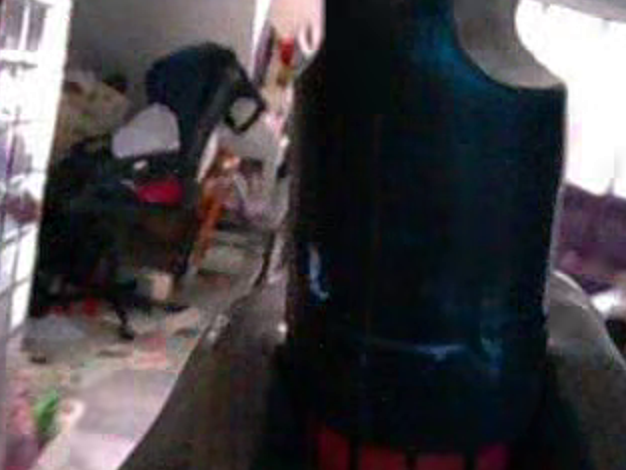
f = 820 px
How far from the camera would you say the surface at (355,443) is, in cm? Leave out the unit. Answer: 6.6
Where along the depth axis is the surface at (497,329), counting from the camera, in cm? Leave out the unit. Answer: 6.3
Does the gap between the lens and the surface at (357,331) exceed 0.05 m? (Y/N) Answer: Y
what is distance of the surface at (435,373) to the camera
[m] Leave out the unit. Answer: 0.063
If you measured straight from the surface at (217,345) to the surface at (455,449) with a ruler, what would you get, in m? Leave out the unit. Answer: 0.024
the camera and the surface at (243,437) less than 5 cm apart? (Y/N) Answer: N
